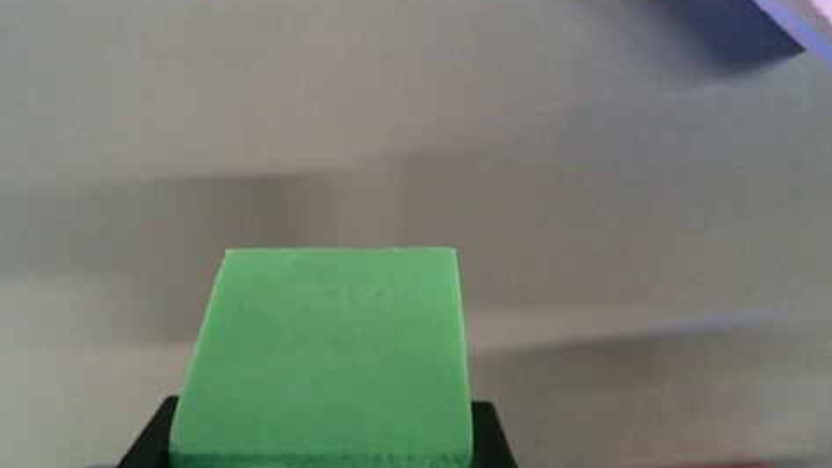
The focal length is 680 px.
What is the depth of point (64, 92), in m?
0.22
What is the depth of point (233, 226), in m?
0.25
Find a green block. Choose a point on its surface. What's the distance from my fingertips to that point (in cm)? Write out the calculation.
Where the fingertips would meet: pixel (328, 452), depth: about 16.4 cm
Green block: pixel (321, 437), depth: about 13.3 cm
Ahead = object depth - fingertip depth = 13.3 - 16.4 = -3.1 cm
Right of the fingertips: about 0.1 cm
Down from the fingertips: about -1.5 cm
Distance = sqrt(ahead^2 + right^2 + down^2) = sqrt((-3.1)^2 + 0.1^2 + (-1.5)^2) = 3.4 cm
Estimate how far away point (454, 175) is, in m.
0.24
